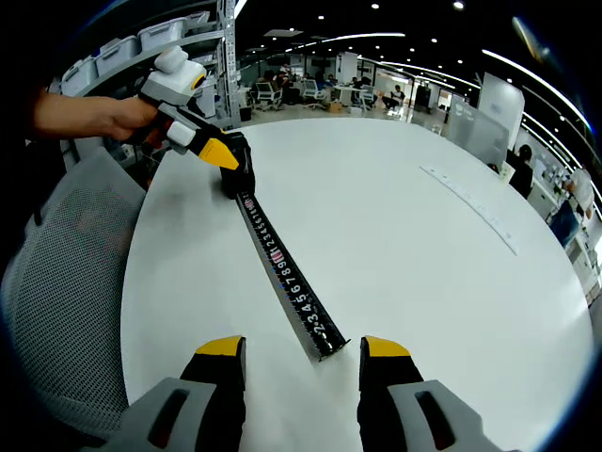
From where the camera stands, is the surface at column 291, row 310 or the surface at column 341, row 403 closer?
the surface at column 341, row 403
Depth reading at the surface at column 382, row 309?
about 0.5 feet
Let me know the depth of the surface at column 417, row 111.
about 12.0 feet
Is distance camera to the surface at column 324, row 70 smaller than 8 feet?
no
How much distance separates the camera from the surface at column 381, row 111?
about 12.9 feet
What's the distance to the surface at column 308, row 101 from the camera position?
about 13.1 feet
Q: distance between the surface at column 381, row 111 and the surface at column 324, row 70?
about 6.6 feet
